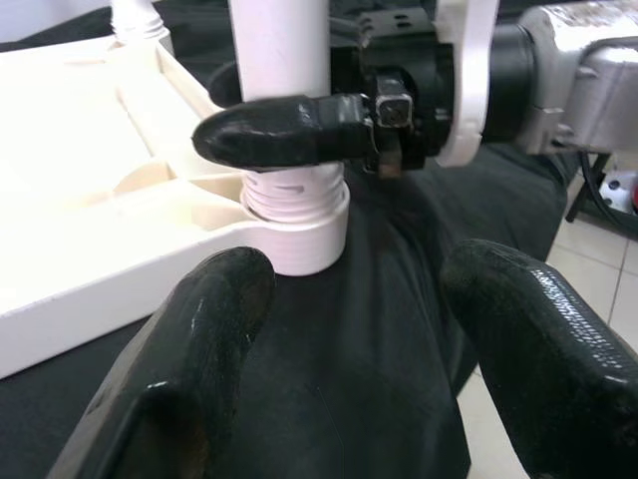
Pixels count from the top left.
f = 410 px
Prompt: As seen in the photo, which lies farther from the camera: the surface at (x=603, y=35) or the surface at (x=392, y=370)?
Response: the surface at (x=392, y=370)

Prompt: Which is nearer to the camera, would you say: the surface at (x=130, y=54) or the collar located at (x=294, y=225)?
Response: the collar located at (x=294, y=225)

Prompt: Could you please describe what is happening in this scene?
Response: Another robotic gripper reaches in from the right, with its black fingers around an upright cylindrical part that sits in a socket at the corner of a larger moulded piece. The piece rests on dark fabric, and two black fingertips of the camera's own gripper show in the foreground. A tiled floor is visible on the right.

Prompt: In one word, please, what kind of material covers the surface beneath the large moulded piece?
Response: Cloth

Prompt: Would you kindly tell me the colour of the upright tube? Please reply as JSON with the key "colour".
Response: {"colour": "white"}

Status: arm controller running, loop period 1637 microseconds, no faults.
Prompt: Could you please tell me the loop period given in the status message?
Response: 1637 microseconds

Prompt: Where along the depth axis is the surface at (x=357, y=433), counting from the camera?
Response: 16.5 cm

